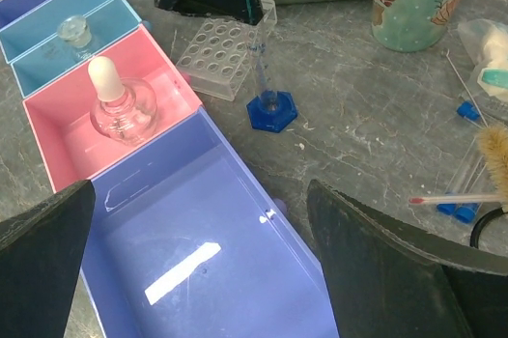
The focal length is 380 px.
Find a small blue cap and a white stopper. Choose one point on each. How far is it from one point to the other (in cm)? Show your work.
Small blue cap: at (467, 111), depth ≈ 35.8 cm
White stopper: at (102, 70), depth ≈ 36.9 cm
Difference across the image ≈ 35.4 cm
Depth difference = 36.9 - 35.8 = 1.1 cm
Distance = √(difference across the image² + depth difference²) = √(35.4² + 1.1²) = 35.4 cm
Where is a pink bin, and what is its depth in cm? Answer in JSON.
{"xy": [76, 153], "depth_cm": 46.8}
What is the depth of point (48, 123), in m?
0.467
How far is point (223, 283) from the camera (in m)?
0.347
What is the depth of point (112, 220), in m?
0.408
